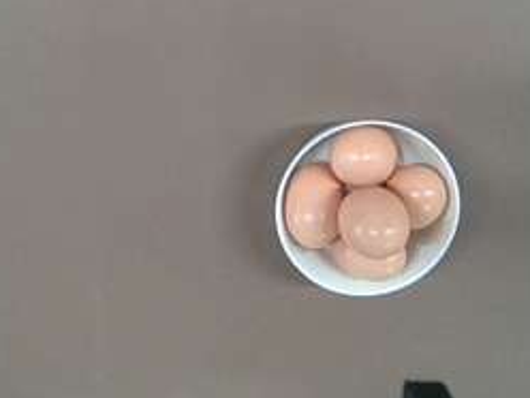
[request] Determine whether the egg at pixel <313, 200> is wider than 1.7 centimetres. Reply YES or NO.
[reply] YES.
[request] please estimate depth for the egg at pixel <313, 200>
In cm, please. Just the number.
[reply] 52.8
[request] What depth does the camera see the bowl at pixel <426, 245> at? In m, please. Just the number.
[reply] 0.540
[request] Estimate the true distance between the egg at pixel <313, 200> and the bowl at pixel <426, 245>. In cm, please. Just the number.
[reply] 8.3
